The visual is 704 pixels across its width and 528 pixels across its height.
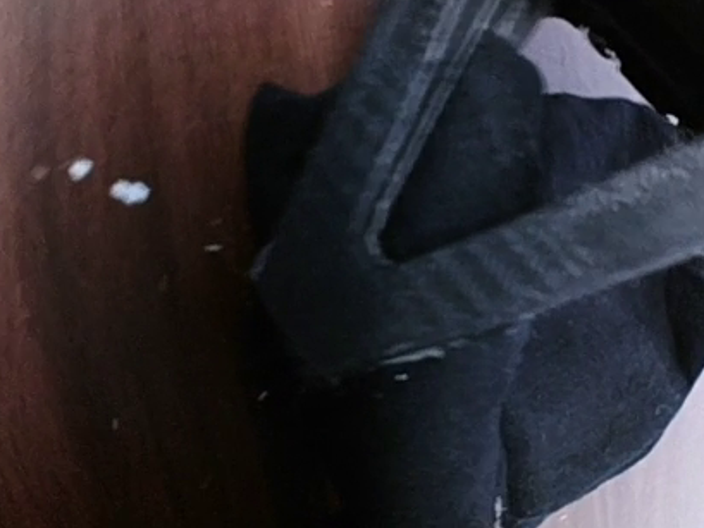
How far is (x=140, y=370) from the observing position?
7.2 cm

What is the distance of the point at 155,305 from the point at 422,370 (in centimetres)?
3.6

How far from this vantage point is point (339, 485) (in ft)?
0.28

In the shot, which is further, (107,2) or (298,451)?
(298,451)

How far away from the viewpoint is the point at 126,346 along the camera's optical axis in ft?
0.23

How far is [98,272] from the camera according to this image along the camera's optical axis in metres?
0.07

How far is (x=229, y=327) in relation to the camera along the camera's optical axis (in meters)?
0.08

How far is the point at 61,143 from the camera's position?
0.208 feet

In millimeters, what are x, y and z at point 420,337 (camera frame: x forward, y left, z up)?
(61, -7, -8)

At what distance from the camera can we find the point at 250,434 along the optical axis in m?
0.08

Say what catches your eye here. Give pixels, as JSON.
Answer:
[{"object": "bunched fabric", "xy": [601, 353]}]

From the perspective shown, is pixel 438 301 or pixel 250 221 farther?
pixel 250 221

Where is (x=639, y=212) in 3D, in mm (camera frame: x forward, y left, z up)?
(48, -26, 5)

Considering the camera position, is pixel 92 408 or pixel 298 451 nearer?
pixel 92 408

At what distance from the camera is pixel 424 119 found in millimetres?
61

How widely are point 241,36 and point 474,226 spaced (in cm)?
4.3

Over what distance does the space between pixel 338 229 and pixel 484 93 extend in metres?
0.02
